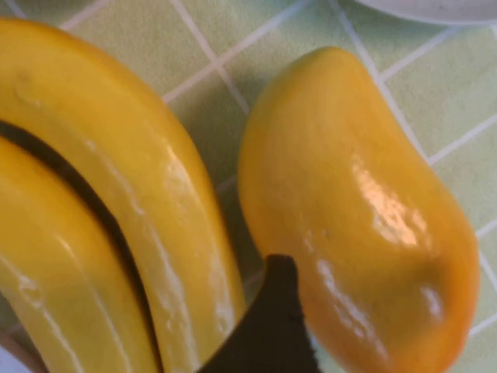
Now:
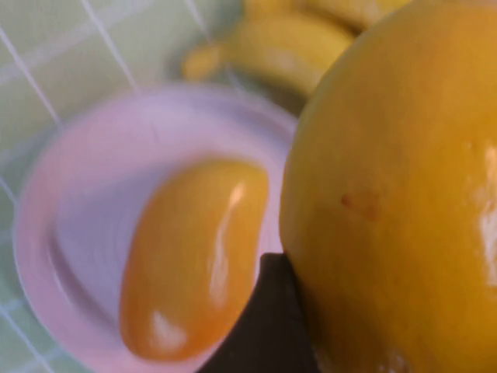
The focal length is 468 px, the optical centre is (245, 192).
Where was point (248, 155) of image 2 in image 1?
out of view
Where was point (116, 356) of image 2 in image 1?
out of view
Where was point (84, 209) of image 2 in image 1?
out of view
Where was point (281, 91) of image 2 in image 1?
out of view
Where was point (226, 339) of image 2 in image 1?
on the gripper
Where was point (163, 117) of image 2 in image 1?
out of view
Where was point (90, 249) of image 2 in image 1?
out of view
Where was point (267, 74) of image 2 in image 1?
out of view
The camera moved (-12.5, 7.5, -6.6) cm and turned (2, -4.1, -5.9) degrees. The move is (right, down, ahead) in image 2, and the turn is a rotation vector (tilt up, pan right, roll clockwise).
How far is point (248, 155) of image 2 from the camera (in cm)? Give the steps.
In image 1: out of view, so can't triangulate
Estimated depth ≈ 26.1 cm
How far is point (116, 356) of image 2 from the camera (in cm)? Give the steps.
In image 1: out of view, so can't triangulate
Estimated depth ≈ 28.4 cm
